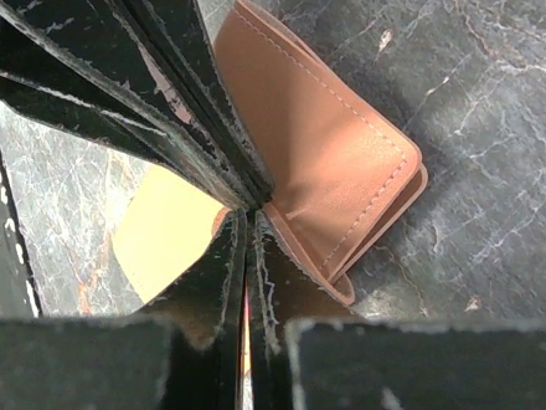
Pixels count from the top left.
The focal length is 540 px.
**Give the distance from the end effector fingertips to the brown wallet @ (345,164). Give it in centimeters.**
3.2

